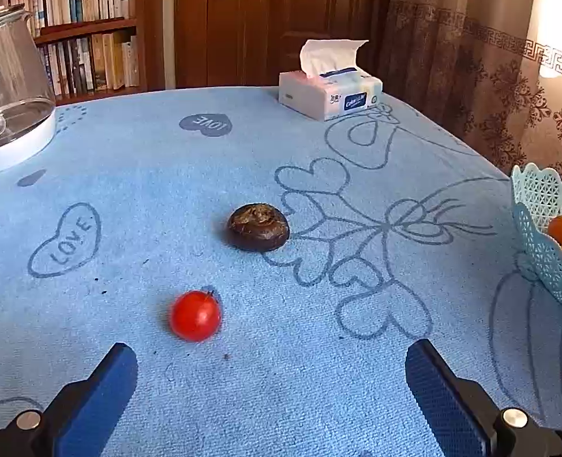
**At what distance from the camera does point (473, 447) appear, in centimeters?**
Roughly 6.1 cm from the viewpoint.

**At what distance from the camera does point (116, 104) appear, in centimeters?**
Roughly 46.1 cm from the viewpoint.

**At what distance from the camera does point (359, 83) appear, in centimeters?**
Roughly 46.1 cm from the viewpoint.

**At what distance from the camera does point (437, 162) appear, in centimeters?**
Roughly 38.5 cm from the viewpoint.

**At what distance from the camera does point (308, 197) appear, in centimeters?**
Roughly 30.4 cm from the viewpoint.

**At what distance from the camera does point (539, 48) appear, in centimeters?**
Roughly 56.5 cm from the viewpoint.

